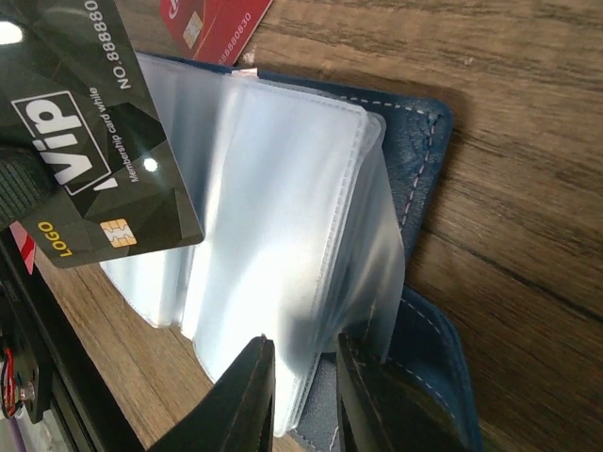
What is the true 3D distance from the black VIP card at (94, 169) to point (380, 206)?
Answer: 3.3 inches
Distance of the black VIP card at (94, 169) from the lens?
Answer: 4.3 inches
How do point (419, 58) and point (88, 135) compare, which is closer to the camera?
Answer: point (419, 58)
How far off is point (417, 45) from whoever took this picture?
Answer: 3.2 inches
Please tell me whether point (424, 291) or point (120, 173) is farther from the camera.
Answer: point (120, 173)
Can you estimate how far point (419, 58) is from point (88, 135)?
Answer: 3.6 inches
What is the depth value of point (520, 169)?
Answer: 2.8 inches
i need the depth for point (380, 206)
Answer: 3.3 inches
